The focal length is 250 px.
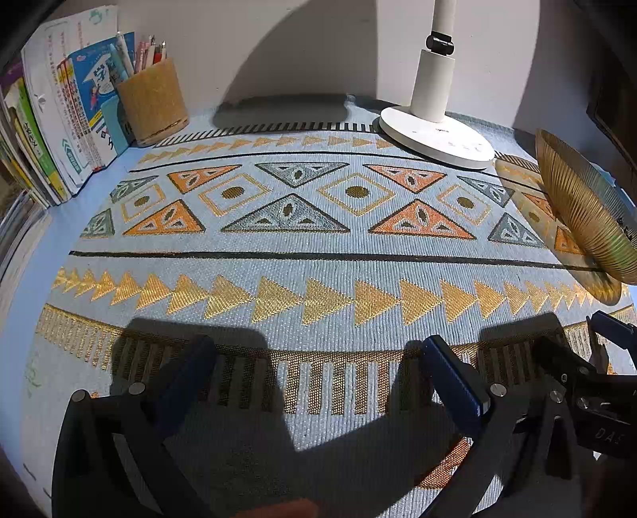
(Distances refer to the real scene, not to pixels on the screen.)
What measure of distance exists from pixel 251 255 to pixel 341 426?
0.10 metres

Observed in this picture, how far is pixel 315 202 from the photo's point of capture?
171 millimetres

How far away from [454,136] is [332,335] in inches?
10.77

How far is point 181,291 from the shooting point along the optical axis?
127 millimetres

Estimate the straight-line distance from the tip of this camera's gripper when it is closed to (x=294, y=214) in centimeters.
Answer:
7.8

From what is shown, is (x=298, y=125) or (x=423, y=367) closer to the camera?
(x=423, y=367)

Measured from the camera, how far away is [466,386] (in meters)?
0.07

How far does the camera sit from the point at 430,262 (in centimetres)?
14.0

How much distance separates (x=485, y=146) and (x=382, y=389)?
0.30 m

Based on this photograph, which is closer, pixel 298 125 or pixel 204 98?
pixel 298 125

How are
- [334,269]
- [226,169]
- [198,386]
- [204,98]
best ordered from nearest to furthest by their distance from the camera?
[198,386]
[334,269]
[226,169]
[204,98]

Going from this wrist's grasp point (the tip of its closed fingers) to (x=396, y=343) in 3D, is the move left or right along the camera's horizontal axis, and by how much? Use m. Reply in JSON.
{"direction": "right", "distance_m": 0.040}

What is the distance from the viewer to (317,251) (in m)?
0.14

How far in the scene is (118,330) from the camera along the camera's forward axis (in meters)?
0.11

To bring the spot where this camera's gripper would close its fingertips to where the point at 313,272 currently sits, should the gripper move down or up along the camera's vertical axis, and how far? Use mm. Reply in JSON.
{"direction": "up", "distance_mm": 31}

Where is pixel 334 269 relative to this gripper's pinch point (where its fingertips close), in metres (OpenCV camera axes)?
(0.011, -0.033, 0.006)

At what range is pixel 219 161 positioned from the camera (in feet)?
0.70

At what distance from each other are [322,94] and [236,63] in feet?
0.47

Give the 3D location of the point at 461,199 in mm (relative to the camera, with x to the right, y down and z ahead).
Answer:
(127, -58, 181)

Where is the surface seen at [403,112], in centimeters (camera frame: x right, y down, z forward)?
(11.9, -20.8, 26.7)

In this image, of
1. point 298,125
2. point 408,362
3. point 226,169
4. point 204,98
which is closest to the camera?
point 408,362

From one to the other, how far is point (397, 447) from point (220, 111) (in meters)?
0.44

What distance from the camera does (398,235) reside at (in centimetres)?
15.3

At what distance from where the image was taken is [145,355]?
0.335ft

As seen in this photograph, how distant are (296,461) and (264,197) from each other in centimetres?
16.7

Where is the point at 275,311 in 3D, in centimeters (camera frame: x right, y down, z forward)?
(-2.0, 2.3, 12.1)

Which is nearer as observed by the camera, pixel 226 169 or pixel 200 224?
pixel 200 224
